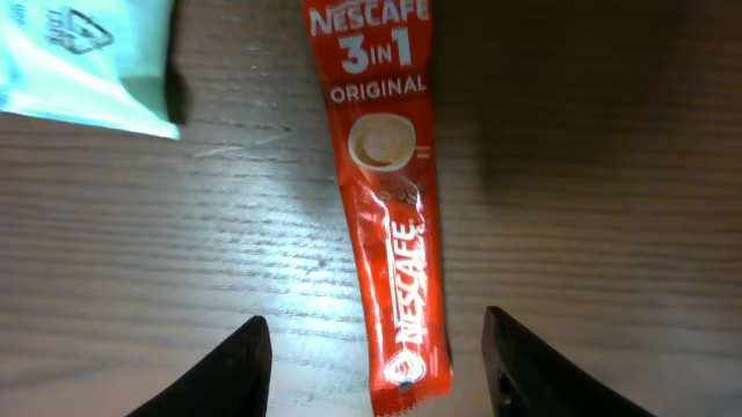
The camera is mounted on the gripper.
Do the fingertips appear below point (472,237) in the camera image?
Yep

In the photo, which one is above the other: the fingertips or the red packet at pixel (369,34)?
The red packet at pixel (369,34)

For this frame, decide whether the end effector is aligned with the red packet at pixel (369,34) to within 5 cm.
Nope

